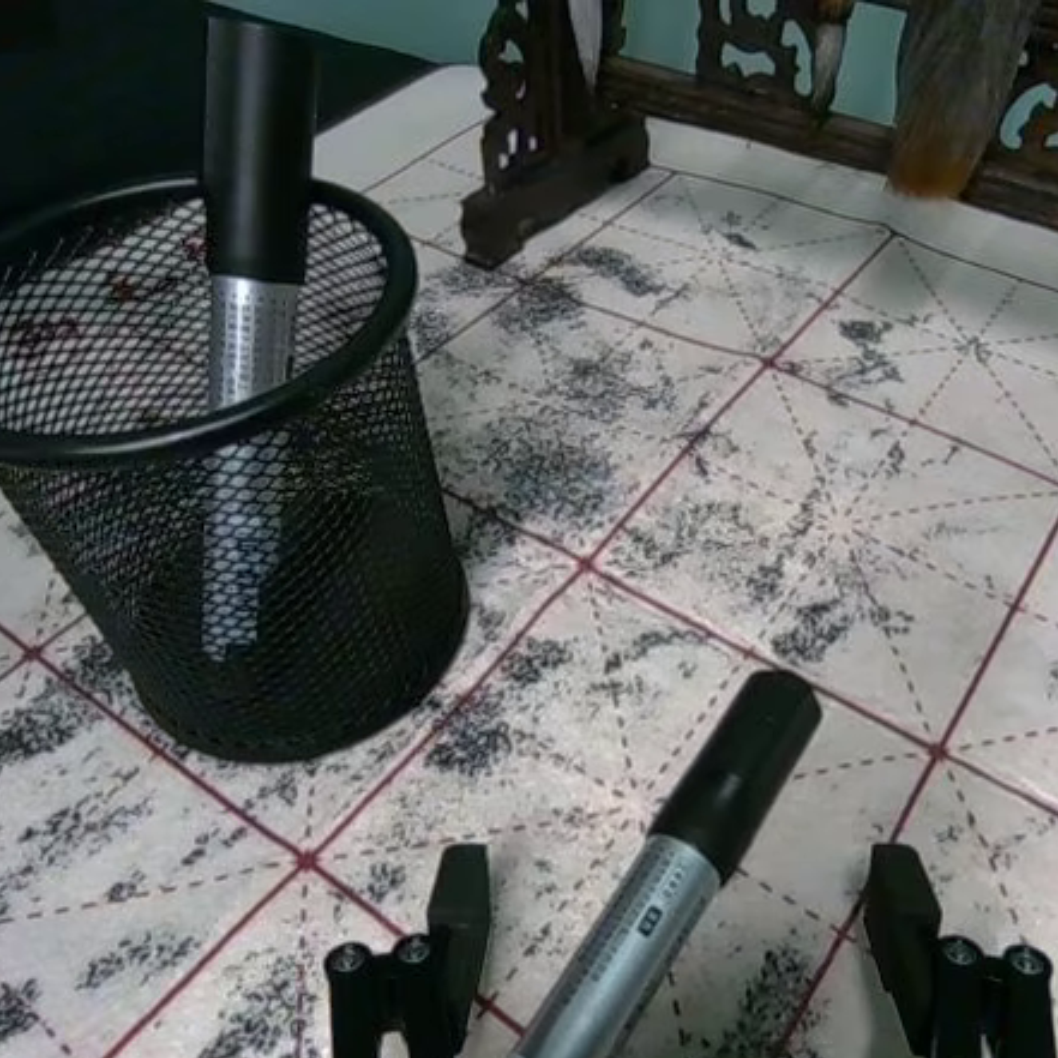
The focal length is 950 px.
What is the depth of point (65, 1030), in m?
0.175
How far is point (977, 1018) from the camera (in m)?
0.129
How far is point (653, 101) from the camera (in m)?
0.315
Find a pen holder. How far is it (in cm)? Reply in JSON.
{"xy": [317, 617], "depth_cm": 18.7}
